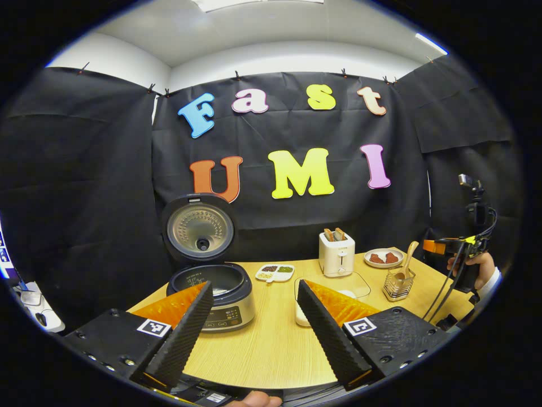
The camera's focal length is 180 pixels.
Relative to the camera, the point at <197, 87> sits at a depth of 99 centimeters.
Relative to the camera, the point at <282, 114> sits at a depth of 99 centimeters.
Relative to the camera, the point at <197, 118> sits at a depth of 99 centimeters.
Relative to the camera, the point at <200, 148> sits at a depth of 99 centimeters.
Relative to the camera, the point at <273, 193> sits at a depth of 99 centimeters.
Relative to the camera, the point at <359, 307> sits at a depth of 9 centimeters.
